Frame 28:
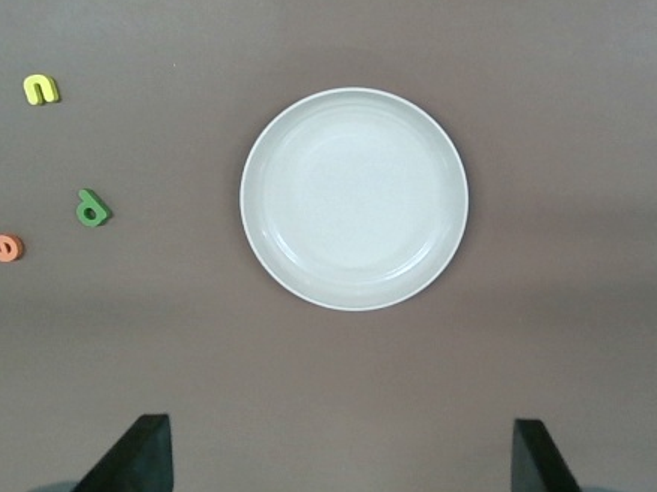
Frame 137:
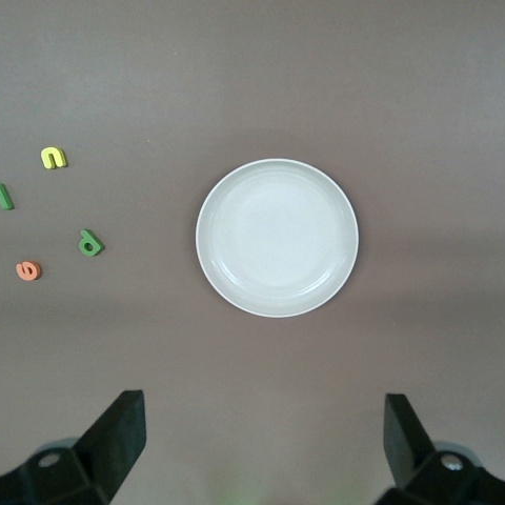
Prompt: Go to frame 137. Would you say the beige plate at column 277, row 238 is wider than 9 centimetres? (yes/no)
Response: Yes.

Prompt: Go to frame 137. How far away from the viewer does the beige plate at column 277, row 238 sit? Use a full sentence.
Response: The range from the camera to the beige plate at column 277, row 238 is 51.7 centimetres.

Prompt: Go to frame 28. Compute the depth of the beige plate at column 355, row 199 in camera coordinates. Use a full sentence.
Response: From the lens, the beige plate at column 355, row 199 is about 52.4 centimetres away.

